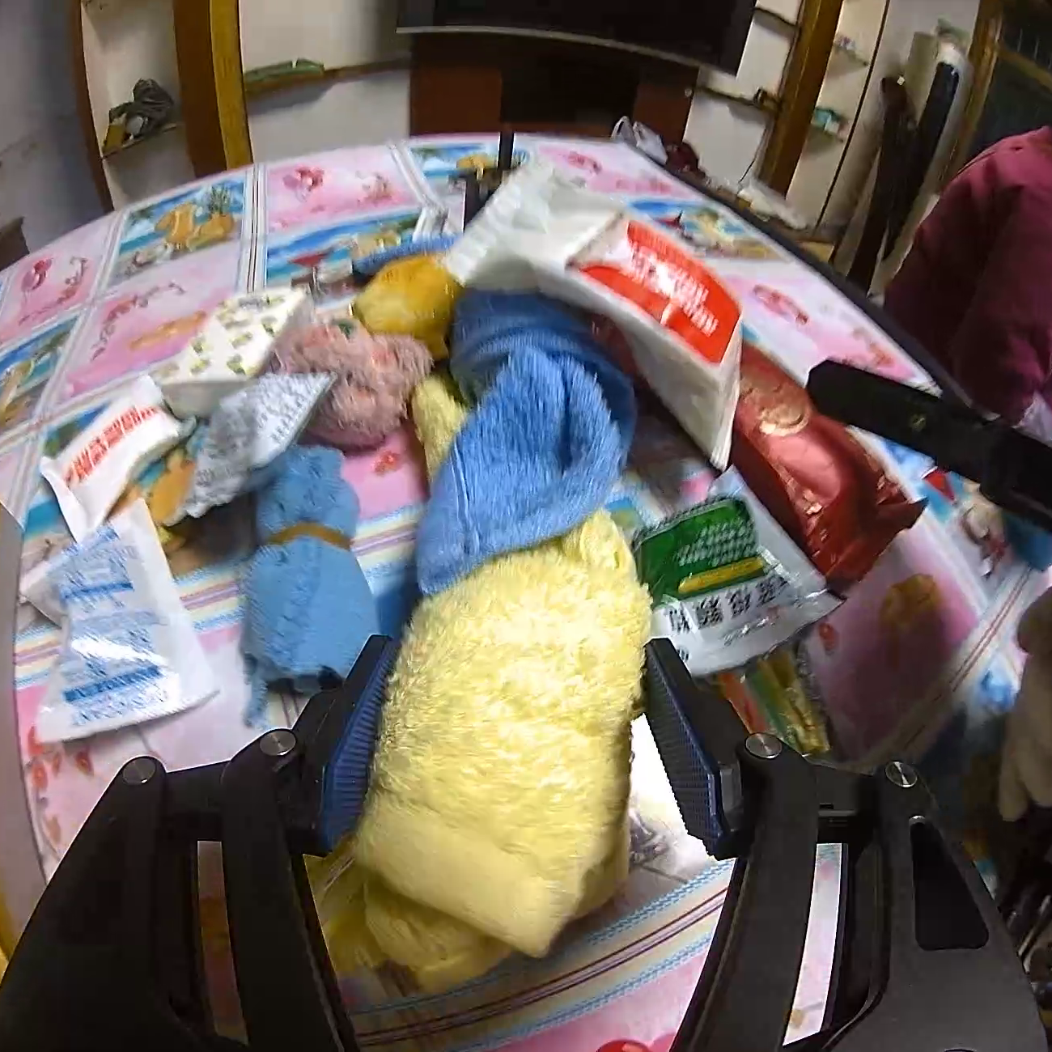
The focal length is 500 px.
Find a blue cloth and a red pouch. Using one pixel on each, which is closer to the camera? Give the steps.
Blue cloth: pixel (539, 454), depth ≈ 14.8 cm
Red pouch: pixel (804, 465), depth ≈ 17.1 cm
Compare the depths: 14.8 < 17.1
Answer: blue cloth
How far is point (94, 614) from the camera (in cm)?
11.3
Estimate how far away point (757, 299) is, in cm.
29.1
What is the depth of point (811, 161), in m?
1.545
